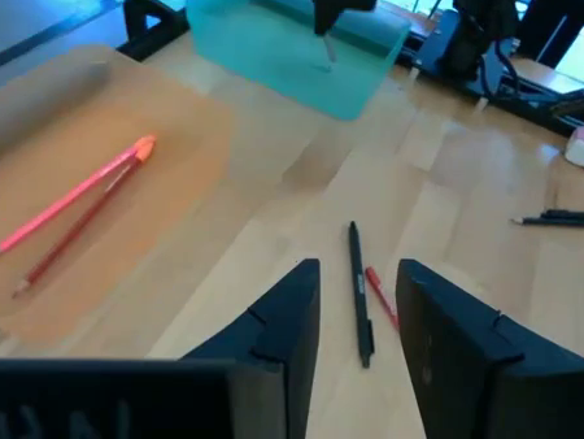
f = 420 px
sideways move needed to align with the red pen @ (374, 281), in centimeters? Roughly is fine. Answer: right 4 centimeters
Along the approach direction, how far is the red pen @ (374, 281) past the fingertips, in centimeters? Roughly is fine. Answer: 25 centimeters
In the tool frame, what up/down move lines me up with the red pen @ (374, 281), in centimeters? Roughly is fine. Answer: down 14 centimeters
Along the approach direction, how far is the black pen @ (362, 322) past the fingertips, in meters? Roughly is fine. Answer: 0.21 meters
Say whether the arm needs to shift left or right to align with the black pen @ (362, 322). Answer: right
